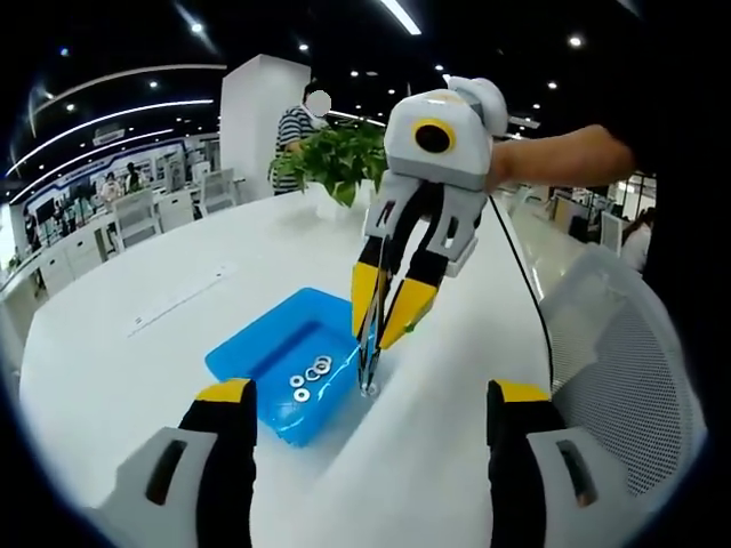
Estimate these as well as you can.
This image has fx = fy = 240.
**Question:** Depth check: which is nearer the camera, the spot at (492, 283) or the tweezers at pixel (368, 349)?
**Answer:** The tweezers at pixel (368, 349)

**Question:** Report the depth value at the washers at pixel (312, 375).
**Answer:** 24.3 centimeters

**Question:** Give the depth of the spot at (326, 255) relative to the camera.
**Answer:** 53.4 centimeters

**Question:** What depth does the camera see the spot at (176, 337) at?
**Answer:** 26.3 centimeters

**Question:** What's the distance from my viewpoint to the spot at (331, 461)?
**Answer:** 16.0 centimeters

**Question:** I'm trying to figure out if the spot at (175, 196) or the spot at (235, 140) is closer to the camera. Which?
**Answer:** The spot at (175, 196)

